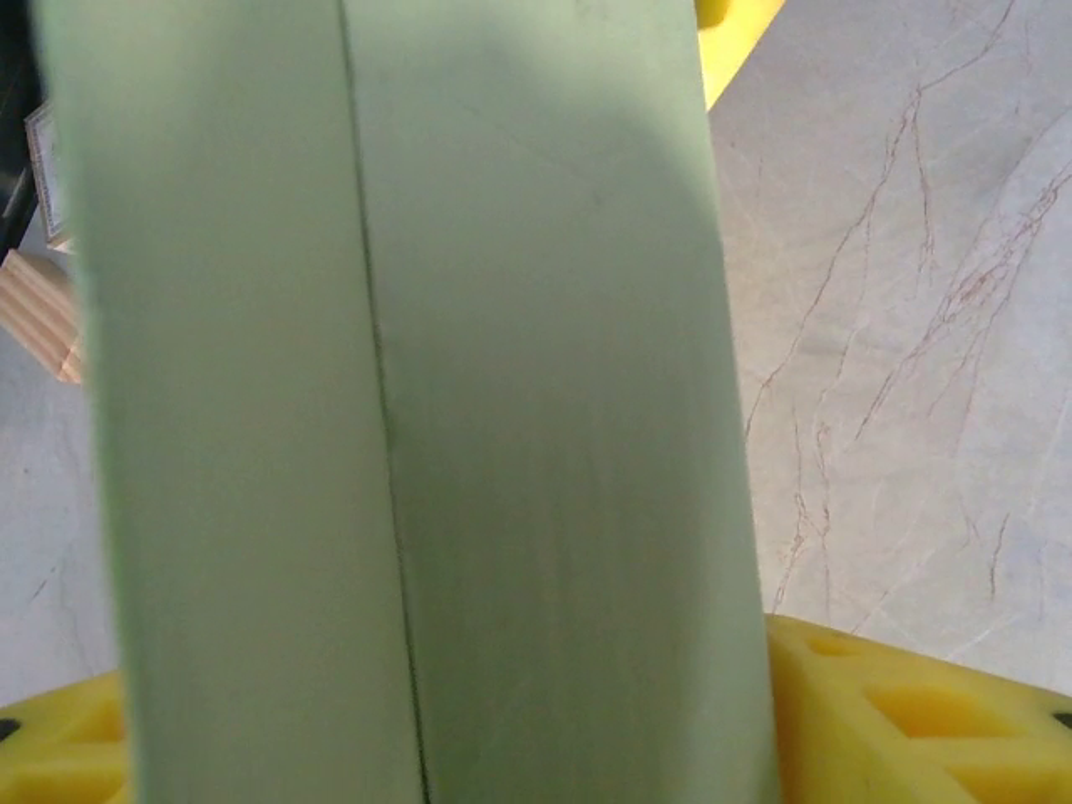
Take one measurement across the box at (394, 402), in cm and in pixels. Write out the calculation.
Physical span ~ 5.9 cm
Edge pixels: (98, 435), (734, 365)
Apparent span = sqrt((734 - 98)**2 + (435 - 365)**2) = 640 px
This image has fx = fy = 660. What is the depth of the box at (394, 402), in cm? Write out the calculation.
Depth = focal length * physical span / apparent span = 660 * 5.9 / 640 = 6.1 cm
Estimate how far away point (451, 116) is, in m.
0.061
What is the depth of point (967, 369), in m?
0.147
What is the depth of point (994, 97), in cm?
14.9
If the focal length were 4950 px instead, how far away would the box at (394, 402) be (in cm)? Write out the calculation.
Depth = focal length * physical span / apparent span = 4950 * 5.9 / 640 = 45.6 cm
